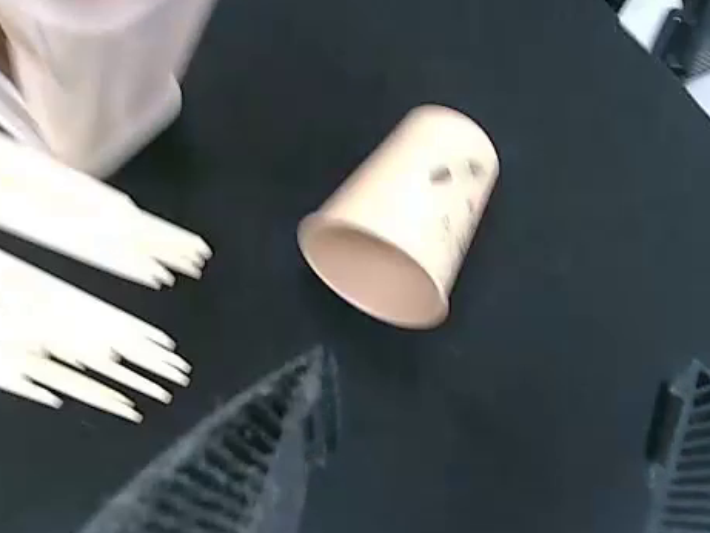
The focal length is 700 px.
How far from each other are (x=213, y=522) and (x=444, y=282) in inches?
8.48

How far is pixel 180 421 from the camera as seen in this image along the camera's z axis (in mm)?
315

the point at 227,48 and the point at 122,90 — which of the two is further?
the point at 227,48

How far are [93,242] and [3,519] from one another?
0.382ft

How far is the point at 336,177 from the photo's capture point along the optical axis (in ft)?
1.167

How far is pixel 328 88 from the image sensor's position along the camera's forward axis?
0.360 meters

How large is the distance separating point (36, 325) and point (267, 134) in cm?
13.4

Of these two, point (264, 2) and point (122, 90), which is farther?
point (264, 2)

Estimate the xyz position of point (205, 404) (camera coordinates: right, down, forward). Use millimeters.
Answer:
(-67, 62, 320)

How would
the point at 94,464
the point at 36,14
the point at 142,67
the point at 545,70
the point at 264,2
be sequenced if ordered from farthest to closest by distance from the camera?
1. the point at 545,70
2. the point at 264,2
3. the point at 94,464
4. the point at 142,67
5. the point at 36,14

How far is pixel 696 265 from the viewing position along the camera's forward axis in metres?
0.437

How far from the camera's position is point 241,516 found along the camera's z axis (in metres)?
0.093

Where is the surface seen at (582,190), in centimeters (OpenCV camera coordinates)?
(13.6, -4.5, 41.1)

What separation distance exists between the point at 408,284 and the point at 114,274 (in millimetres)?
132

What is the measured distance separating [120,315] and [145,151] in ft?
0.245

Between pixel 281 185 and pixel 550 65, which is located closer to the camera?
pixel 281 185

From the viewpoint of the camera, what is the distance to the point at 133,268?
31.5 centimetres

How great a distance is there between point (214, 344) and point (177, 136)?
0.098m

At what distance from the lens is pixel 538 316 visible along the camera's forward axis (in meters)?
0.390

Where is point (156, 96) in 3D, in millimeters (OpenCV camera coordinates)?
(-82, -70, 292)

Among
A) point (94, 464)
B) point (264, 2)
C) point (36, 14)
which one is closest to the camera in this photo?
point (36, 14)

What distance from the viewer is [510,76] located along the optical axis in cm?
40.1

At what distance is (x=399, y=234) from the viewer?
0.951ft
